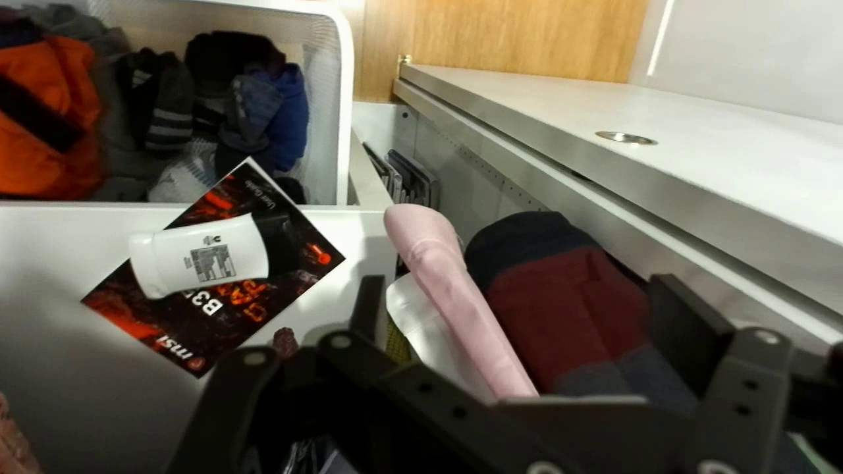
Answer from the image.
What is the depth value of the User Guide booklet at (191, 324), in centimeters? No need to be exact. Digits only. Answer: 51
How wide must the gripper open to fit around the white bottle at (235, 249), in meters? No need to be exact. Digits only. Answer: 0.06
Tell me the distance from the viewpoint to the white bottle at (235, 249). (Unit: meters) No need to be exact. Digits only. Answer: 0.46
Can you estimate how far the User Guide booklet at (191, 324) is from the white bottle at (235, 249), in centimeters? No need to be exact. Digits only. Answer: 11
